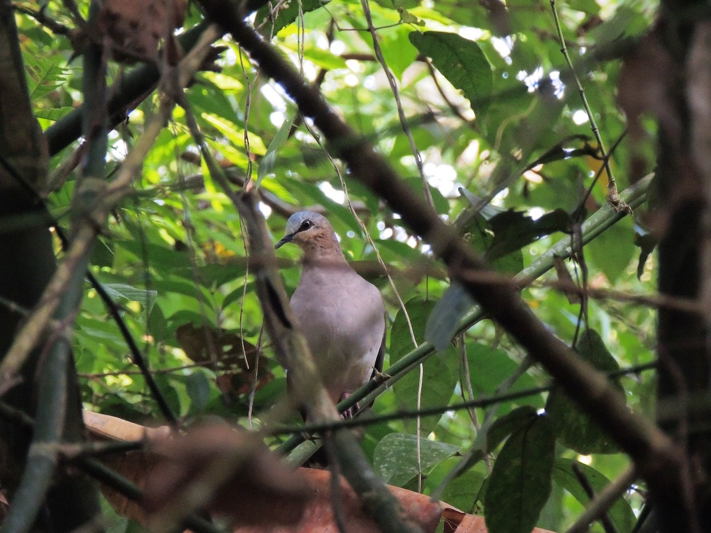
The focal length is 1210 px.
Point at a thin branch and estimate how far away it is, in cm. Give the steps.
Pixel: (449, 407)
Endpoints: (273, 433), (654, 367)
Apparent size = √((654 - 273)² + (433 - 367)²) = 387 px
Physical size ≈ 28.9 cm
Distance = focal length · physical size / apparent size = 1210 · 28.9 / 387 = 90.4 cm
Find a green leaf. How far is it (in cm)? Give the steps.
Pixel: (431, 367)
Endpoints: (412, 299), (430, 430)
Apparent size = √((430 - 412)² + (430 - 299)²) = 132 px
Physical size ≈ 15.3 cm
Distance = focal length · physical size / apparent size = 1210 · 15.3 / 132 = 140.2 cm
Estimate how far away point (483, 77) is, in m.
1.357
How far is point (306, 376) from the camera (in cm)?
90.4
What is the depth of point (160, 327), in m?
1.633
